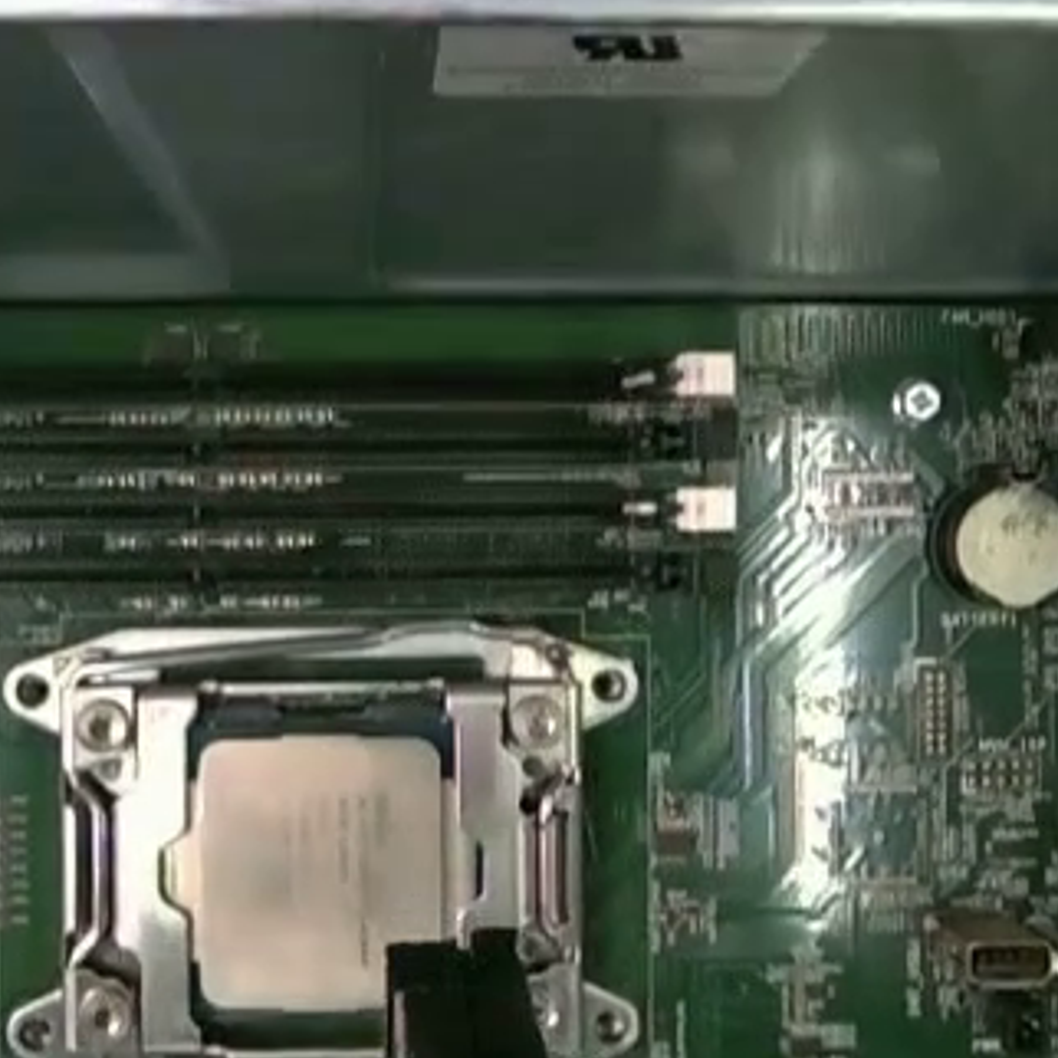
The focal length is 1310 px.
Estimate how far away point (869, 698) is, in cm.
21.6
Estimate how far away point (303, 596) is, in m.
0.212
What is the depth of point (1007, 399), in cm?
21.7
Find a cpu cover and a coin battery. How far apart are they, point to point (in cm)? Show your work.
Cpu cover: pixel (133, 869), depth ≈ 20.7 cm
Coin battery: pixel (1010, 550), depth ≈ 21.1 cm
Gap in the image plane ≈ 15.0 cm
Depth gap = 21.1 − 20.7 = 0.4 cm
Straight-line distance = √(gap in the image plane² + depth gap²) = √(15.0² + 0.4²) = 15.0 cm
